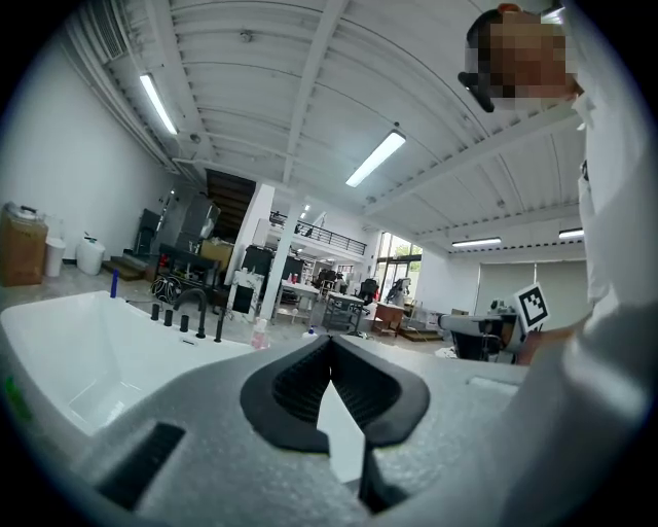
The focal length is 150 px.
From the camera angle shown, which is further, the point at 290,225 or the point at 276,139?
the point at 290,225

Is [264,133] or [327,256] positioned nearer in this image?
[264,133]

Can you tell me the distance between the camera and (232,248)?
2868 mm

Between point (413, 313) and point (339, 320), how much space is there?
3199 millimetres

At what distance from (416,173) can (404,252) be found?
3786 mm

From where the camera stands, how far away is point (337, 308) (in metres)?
3.646

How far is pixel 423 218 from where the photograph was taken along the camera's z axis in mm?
3316

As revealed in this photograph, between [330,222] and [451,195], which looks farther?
[330,222]

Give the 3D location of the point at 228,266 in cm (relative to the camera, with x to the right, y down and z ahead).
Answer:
(-205.6, 11.7, 282.8)

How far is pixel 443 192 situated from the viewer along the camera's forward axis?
7.360 feet

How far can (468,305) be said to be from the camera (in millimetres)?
3738

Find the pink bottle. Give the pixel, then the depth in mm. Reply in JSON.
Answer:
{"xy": [259, 332], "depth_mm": 780}

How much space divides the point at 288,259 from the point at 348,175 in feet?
6.785

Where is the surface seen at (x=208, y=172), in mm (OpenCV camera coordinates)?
(-2873, -2078, 2814)

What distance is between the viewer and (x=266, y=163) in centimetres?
268.6

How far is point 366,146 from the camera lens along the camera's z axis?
186.5 cm

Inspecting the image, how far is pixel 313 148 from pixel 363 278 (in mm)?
4642

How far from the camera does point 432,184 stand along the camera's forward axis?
217.2 centimetres
